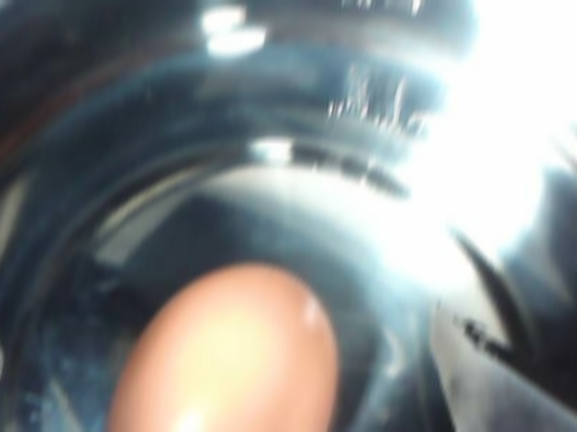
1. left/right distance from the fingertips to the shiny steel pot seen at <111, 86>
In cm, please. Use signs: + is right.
-2.8
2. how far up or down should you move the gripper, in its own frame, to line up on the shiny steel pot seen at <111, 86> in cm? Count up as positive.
4.3
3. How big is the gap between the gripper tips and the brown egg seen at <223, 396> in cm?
2.2
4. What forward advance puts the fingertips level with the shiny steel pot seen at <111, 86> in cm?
4.7
